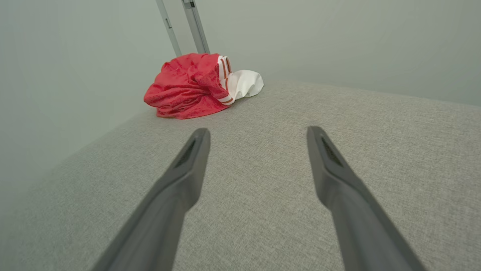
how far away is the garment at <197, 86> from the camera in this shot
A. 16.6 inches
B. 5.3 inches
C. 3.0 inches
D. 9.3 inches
A.
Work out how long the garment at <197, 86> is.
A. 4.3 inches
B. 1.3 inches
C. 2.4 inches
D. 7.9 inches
D.
